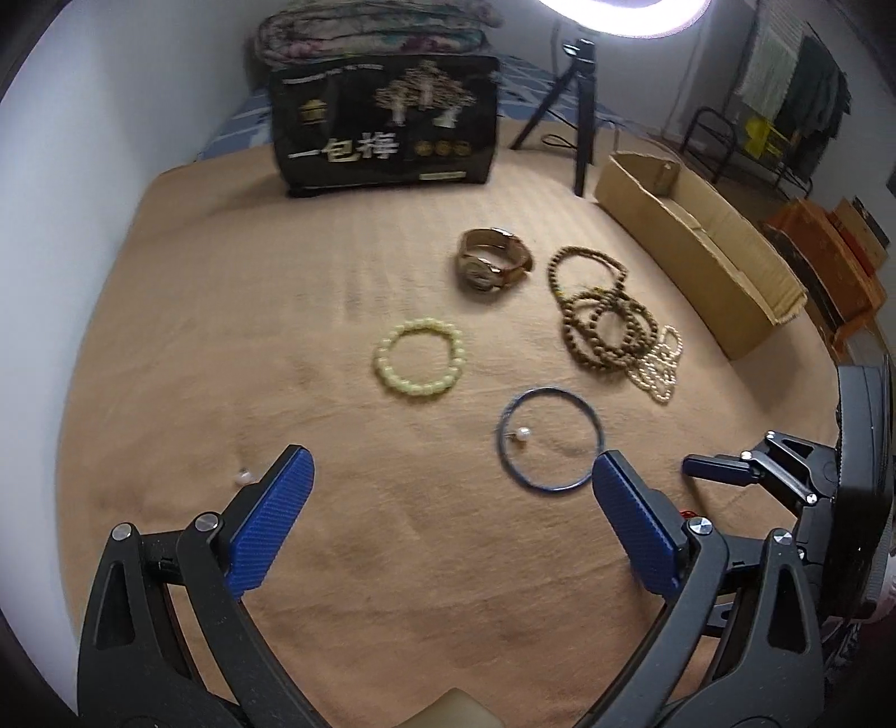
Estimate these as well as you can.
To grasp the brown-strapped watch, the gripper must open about 6.2 cm.
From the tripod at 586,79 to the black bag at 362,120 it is 26.5 cm.
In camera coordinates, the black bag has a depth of 28.2 cm.
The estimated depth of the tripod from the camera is 28.8 cm.
